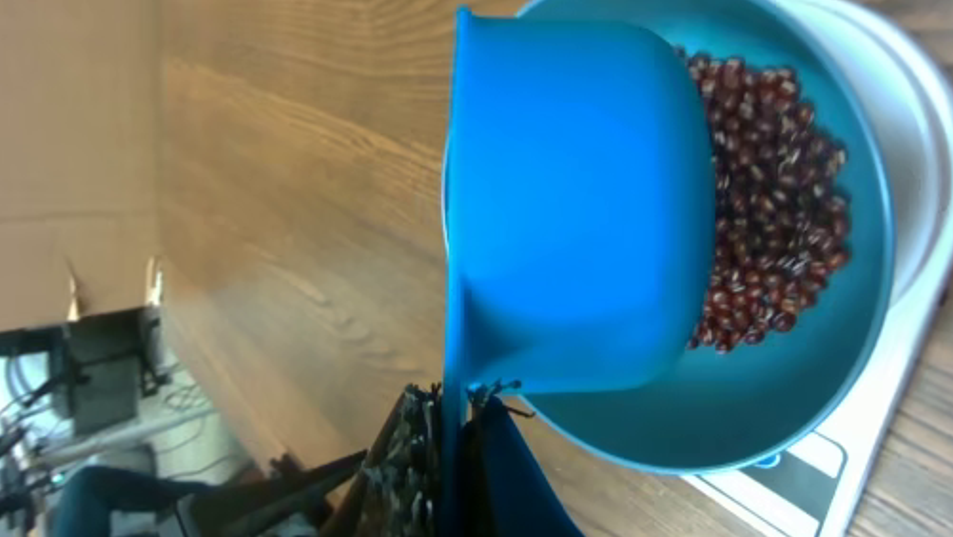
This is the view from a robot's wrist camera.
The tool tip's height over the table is eight inches.
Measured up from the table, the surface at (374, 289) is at zero inches.
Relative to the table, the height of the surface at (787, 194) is two inches.
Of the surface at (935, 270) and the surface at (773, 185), the surface at (935, 270) is lower.
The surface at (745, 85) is two inches above the table.
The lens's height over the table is eleven inches.
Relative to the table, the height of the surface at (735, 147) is two inches.
